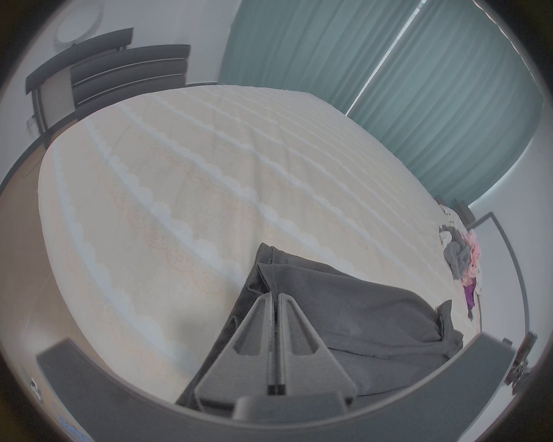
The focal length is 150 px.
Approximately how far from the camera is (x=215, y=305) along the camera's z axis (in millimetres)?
101

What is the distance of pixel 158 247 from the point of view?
10.4cm

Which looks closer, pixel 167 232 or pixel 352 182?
pixel 167 232

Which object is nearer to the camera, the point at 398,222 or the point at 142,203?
the point at 142,203

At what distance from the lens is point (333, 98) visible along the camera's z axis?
1093mm

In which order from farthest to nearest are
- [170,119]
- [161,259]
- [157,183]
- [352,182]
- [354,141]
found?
1. [354,141]
2. [352,182]
3. [170,119]
4. [157,183]
5. [161,259]

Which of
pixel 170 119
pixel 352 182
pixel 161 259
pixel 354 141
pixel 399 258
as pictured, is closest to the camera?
pixel 161 259

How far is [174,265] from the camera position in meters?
0.103

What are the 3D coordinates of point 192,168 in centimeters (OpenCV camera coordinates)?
(-9.8, -6.2, 15.7)

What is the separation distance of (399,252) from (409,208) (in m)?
0.275

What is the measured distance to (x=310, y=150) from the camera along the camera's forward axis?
29.1 cm

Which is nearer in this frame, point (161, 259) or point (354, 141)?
point (161, 259)

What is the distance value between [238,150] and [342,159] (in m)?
0.256

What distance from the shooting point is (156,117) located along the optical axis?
0.607 ft

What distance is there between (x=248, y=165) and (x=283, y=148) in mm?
96

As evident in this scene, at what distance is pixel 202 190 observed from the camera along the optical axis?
0.148 meters

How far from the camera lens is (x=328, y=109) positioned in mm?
755

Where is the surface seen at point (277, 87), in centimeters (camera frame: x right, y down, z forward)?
(2.3, -142.2, 125.3)

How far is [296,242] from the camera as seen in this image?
16.1cm

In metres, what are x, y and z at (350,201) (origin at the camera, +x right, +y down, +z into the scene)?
(0.132, -0.035, 0.245)

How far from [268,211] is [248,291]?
0.287 feet

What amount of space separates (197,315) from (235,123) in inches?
11.94

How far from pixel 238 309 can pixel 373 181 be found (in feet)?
1.359
